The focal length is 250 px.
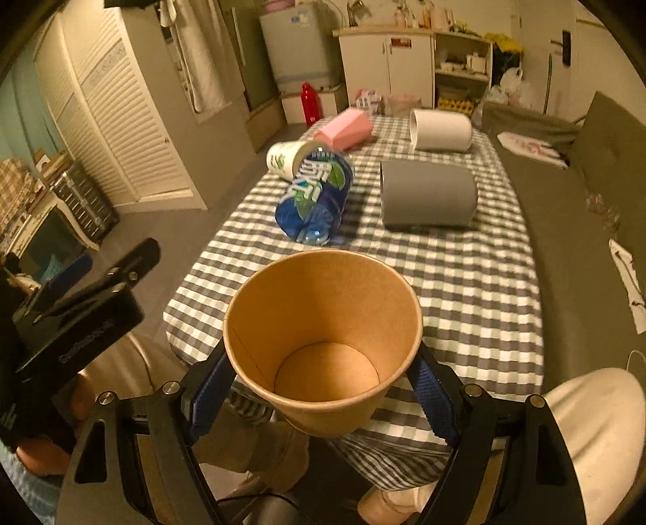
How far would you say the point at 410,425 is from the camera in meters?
0.146

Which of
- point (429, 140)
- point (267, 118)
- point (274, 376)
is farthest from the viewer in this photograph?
point (267, 118)

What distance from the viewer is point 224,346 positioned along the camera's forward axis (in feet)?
0.316

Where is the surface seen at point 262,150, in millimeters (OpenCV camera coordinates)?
(-447, -886, 1633)

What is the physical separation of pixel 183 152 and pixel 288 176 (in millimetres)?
1067

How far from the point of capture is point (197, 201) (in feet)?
4.065

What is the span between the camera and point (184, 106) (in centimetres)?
91.3

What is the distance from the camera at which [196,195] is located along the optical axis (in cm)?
120.2

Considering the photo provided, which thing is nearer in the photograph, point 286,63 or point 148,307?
point 148,307

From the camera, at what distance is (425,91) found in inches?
56.18

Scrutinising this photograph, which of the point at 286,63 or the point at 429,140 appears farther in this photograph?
the point at 286,63

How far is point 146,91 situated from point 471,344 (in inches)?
53.54

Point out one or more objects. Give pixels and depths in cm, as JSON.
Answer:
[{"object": "checked table", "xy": [464, 283], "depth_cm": 20.8}, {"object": "brown paper cup", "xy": [323, 339], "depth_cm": 17.2}]

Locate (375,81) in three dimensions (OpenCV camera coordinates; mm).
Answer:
(407, -1472, 1494)

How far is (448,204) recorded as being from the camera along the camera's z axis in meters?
0.216

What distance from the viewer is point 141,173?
1182 mm

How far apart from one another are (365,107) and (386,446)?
202.9 centimetres

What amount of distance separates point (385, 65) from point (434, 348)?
6.661 feet
